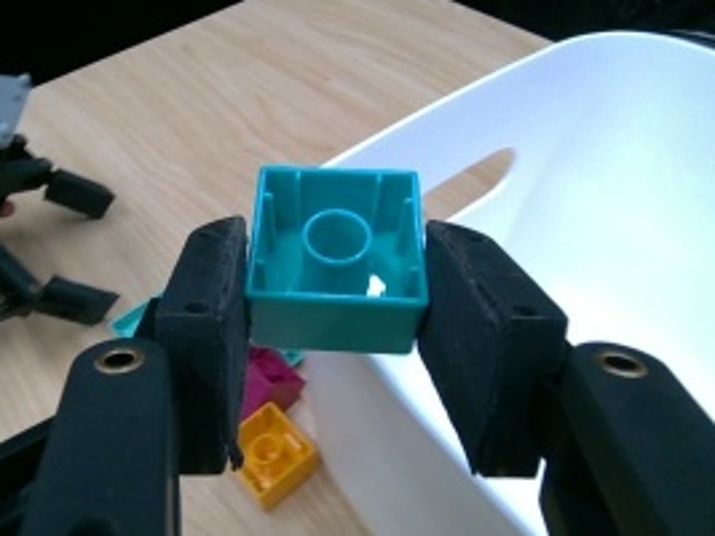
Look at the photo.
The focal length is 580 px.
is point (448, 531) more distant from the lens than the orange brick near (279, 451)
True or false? False.
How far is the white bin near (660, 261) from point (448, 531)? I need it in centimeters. It comes to 18.1 cm.
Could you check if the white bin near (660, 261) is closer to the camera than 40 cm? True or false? True.
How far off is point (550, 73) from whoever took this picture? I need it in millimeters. About 232 mm from the camera.
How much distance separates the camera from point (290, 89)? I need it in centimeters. 47.5 cm, roughly.
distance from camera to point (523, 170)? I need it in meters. Looks like 0.264 m.
